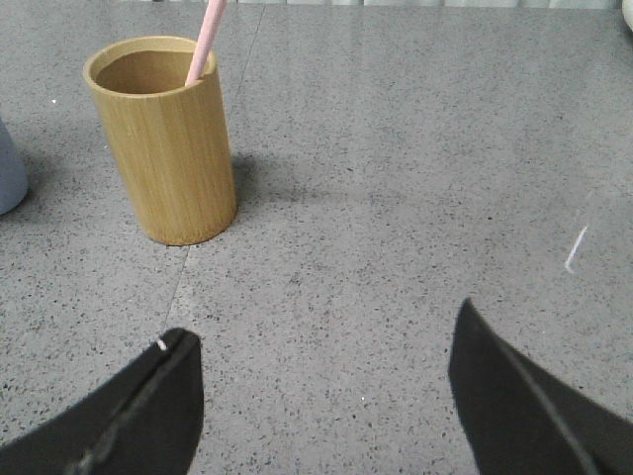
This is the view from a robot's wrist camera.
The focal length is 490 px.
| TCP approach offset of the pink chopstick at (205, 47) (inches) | 8 |
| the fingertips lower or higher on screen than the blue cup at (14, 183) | lower |
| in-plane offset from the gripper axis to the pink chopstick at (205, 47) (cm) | 7 to the left and 7 up |
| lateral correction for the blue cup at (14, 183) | left |
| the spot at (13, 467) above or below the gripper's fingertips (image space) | below |
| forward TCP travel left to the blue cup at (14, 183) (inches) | 11 |
